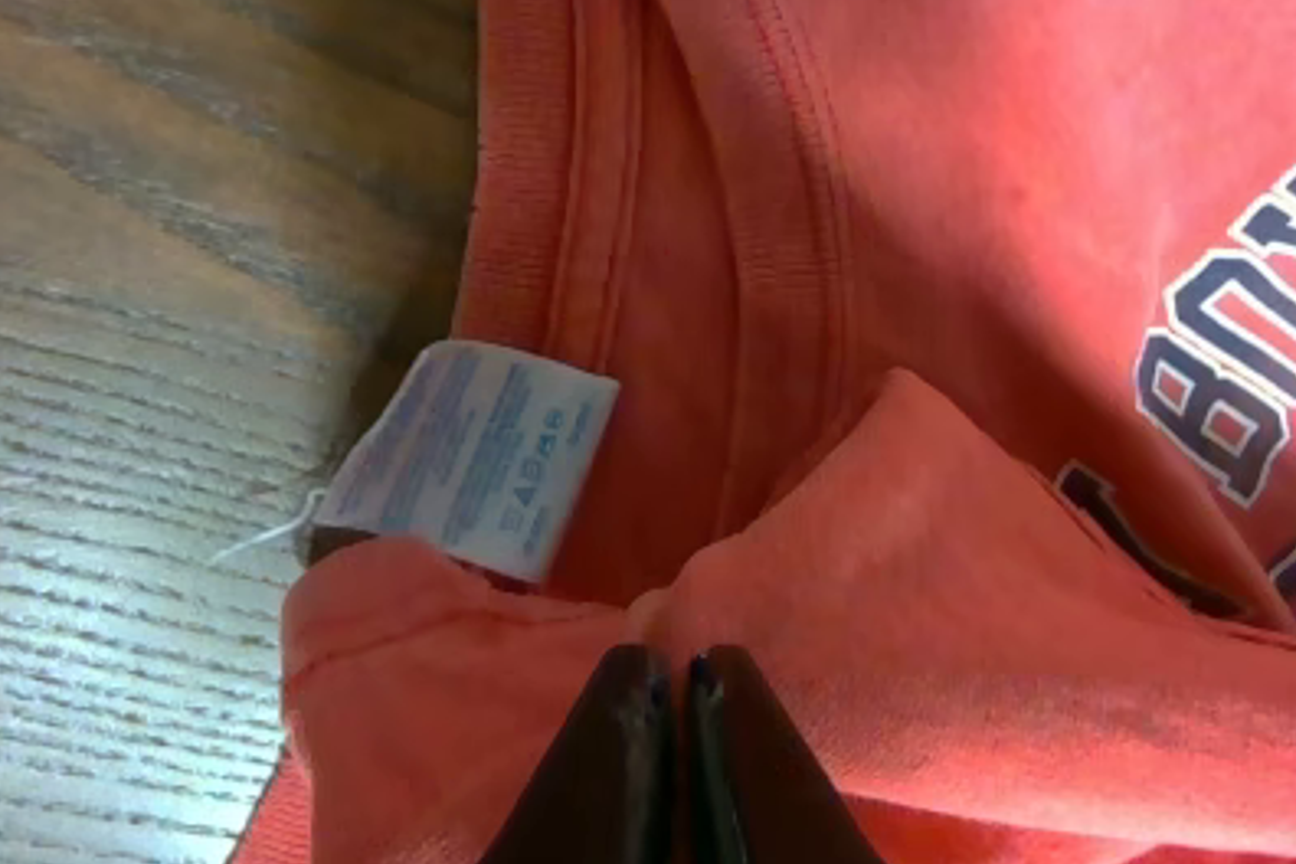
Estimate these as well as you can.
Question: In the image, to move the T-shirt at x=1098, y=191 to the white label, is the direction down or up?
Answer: Down

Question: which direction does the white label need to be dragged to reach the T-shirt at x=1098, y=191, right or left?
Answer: Right

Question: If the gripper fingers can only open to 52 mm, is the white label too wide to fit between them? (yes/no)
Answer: No

